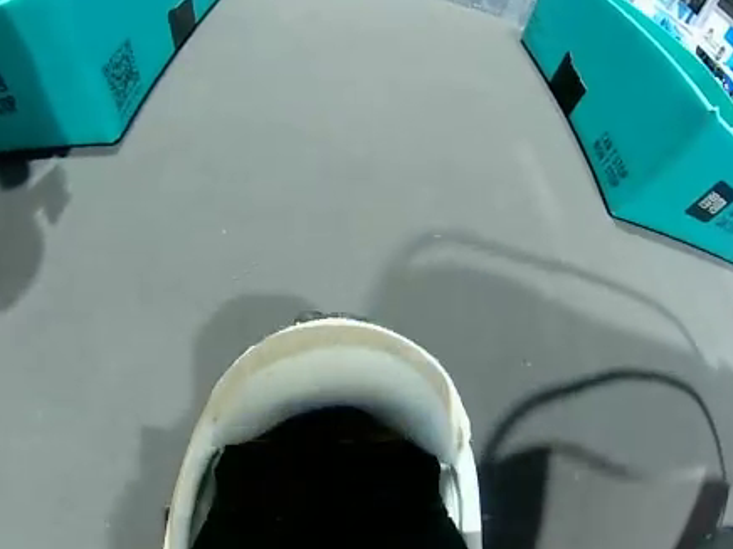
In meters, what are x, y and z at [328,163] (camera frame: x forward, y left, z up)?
(0.220, 0.023, 0.071)

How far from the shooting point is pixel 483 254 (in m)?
0.21

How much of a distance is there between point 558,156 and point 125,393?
35.8cm

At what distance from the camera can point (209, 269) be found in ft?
0.58

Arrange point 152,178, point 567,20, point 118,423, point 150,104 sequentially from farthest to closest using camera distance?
point 567,20
point 150,104
point 152,178
point 118,423

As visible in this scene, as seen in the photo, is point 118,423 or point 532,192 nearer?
point 118,423

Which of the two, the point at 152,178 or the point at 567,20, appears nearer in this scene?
the point at 152,178

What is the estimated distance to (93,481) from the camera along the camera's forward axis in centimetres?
11.7

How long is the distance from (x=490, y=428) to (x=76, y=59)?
32.0cm

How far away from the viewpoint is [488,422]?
0.17 m

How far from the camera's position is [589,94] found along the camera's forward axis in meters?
0.26

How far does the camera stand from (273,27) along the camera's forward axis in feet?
0.95

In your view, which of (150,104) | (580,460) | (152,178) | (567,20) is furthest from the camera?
(567,20)

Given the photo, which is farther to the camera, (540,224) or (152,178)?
(540,224)

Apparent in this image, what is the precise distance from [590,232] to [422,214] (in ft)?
0.48

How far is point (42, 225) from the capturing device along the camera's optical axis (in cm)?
16.5

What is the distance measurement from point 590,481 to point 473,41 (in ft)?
1.43

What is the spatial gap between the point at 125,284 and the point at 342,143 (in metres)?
0.16

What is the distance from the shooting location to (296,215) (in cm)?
20.0

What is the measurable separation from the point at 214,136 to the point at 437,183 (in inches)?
6.09

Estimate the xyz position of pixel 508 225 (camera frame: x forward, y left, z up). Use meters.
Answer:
(0.225, -0.096, 0.032)

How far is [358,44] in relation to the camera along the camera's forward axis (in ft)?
0.96

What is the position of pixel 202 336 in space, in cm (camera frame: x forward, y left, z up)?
(16.2, 8.1, -3.1)
